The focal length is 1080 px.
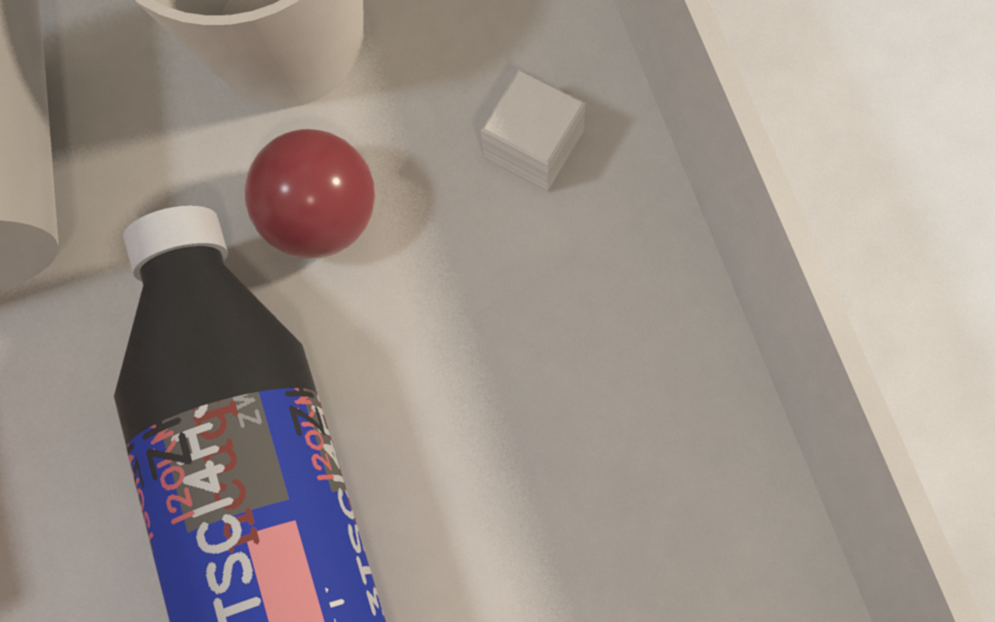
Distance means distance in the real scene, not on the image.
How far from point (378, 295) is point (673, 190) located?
10.9 cm

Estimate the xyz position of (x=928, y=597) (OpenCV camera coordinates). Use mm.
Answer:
(113, 75, 282)

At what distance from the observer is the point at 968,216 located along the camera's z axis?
374 millimetres

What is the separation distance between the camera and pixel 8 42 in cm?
33.9

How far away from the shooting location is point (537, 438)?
1.170ft

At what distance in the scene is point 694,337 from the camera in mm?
363

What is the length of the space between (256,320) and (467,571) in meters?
0.105

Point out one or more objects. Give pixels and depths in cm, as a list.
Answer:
- ball (309, 193): 33.8 cm
- cube (533, 130): 35.7 cm

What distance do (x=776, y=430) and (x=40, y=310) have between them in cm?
25.4

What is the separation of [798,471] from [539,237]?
116mm

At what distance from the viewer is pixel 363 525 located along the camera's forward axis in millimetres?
352

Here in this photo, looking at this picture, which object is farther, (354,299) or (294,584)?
(354,299)

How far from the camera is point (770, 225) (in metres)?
0.307

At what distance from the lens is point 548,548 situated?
348 mm

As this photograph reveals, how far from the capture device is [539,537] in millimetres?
349

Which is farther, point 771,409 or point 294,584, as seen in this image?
point 771,409

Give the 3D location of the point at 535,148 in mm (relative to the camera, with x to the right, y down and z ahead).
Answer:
(13, -54, 355)

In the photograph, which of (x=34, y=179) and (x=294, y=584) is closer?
(x=294, y=584)
